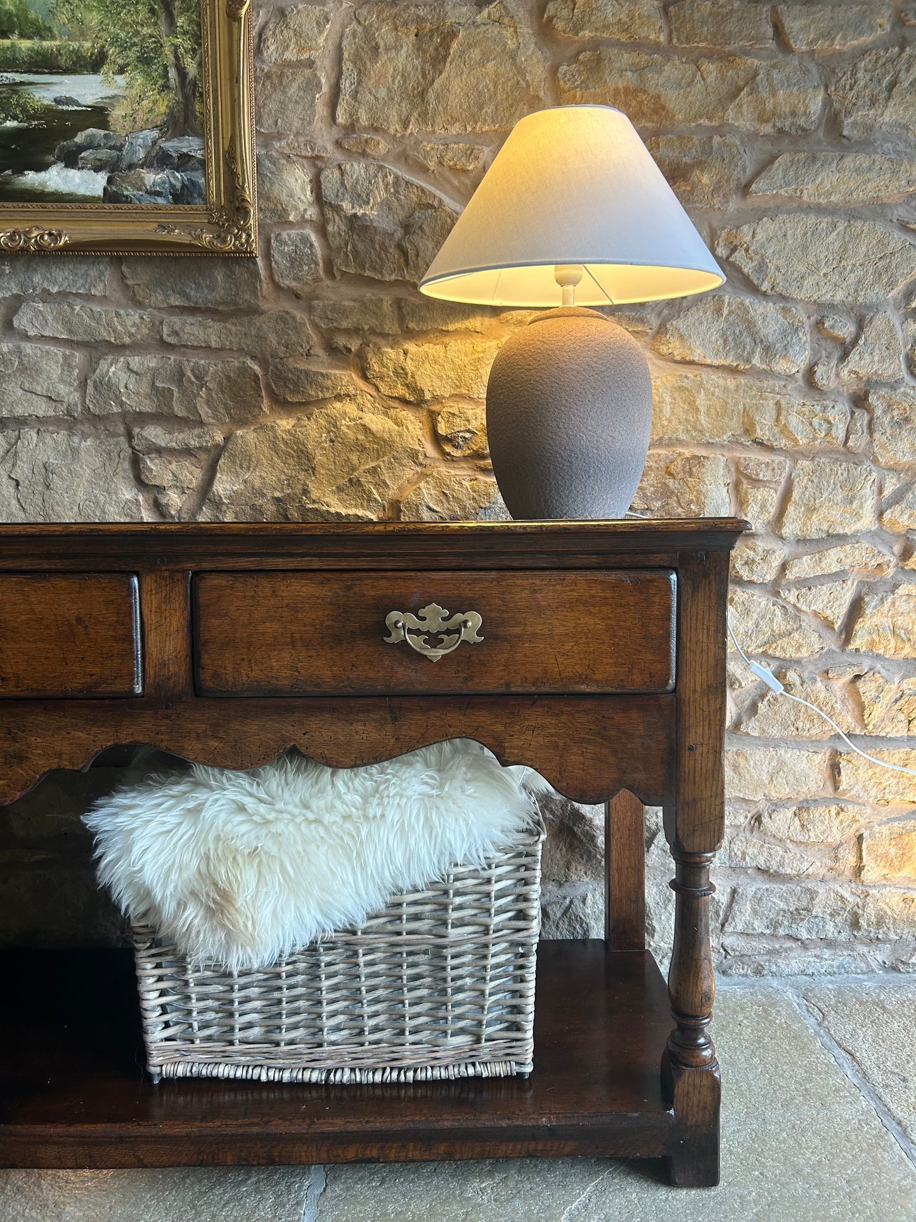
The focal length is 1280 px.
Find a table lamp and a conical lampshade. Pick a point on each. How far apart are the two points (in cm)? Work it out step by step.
Table lamp: at (570, 260), depth ~ 154.0 cm
Conical lampshade: at (572, 221), depth ~ 156.3 cm
Gap in the image plane ~ 5.4 cm
Depth gap = 156.3 - 154.0 = 2.3 cm
Straight-line distance = sqrt(gap in the image plane**2 + depth gap**2) = sqrt(5.4**2 + 2.3**2) = 5.9 cm
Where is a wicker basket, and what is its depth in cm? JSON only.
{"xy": [364, 990], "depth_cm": 153.8}
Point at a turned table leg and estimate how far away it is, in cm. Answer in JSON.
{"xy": [691, 870], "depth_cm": 146.8}
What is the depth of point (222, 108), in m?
1.87
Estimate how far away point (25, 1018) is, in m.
1.70
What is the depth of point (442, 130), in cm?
190.0
